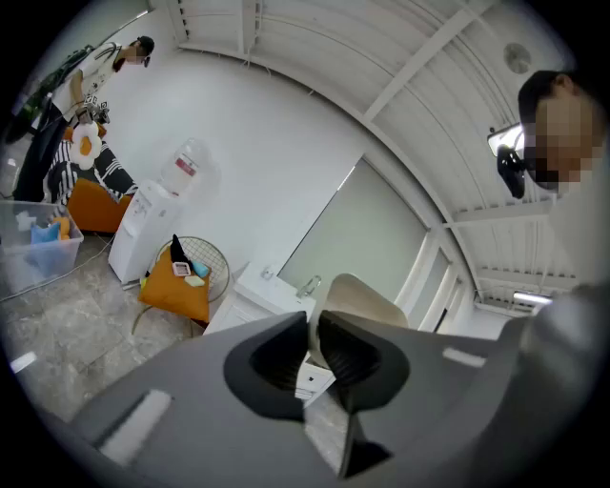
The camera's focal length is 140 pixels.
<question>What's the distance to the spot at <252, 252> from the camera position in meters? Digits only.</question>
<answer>1.129</answer>
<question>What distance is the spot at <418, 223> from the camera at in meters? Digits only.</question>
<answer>1.780</answer>
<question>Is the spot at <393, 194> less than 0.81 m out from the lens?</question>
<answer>no</answer>
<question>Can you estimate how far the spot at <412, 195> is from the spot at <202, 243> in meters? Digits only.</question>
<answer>2.342</answer>
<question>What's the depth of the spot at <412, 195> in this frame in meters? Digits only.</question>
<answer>1.561</answer>
